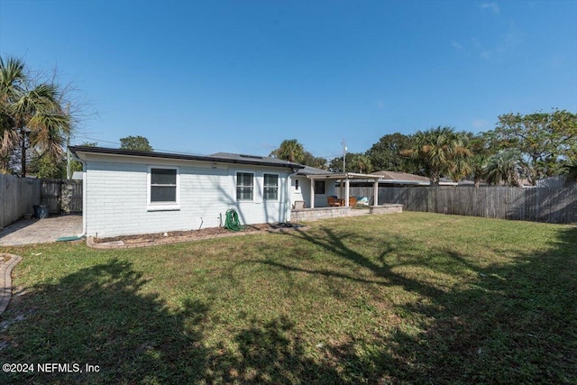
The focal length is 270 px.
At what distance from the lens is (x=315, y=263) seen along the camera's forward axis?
18.7ft

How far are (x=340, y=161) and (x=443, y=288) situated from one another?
1938 inches

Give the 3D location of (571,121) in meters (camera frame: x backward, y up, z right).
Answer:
(-19.00, 5.09, 20.21)

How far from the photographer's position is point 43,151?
34.8 feet

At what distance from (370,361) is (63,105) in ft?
49.2

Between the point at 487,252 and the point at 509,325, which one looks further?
the point at 487,252

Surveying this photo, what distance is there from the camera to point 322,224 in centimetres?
1153

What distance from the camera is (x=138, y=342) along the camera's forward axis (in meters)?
2.76

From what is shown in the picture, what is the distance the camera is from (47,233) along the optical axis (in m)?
8.01

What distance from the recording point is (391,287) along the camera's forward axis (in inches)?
175

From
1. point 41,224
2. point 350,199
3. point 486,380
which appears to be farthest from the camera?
point 350,199

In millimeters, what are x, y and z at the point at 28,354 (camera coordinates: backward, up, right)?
(-2555, -1560, -2500)

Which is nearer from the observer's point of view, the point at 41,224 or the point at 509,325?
the point at 509,325

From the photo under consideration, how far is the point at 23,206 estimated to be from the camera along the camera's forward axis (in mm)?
11125

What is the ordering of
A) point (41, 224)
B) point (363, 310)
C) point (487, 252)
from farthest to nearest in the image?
point (41, 224)
point (487, 252)
point (363, 310)

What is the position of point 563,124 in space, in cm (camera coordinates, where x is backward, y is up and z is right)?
(-1925, 490, 1995)

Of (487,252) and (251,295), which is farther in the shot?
(487,252)

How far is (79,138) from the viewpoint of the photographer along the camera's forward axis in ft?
40.9

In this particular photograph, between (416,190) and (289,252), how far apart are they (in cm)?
1554

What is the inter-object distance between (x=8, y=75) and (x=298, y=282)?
13525mm

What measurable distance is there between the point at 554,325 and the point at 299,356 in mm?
3157

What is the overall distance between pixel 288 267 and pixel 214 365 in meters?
3.03

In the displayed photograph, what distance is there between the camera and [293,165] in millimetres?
11445
